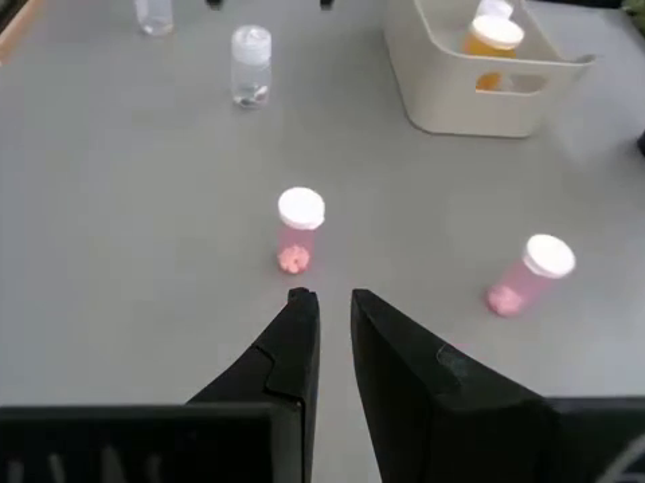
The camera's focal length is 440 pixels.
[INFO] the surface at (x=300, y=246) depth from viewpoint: 26 cm.
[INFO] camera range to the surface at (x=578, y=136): 42 cm.
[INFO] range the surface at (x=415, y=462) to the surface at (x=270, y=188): 28 cm.
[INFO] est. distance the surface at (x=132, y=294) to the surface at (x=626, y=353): 32 cm.
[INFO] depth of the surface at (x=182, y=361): 24 cm.
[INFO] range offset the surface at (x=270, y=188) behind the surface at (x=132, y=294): 7 cm.
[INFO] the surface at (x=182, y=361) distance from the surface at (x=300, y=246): 10 cm.
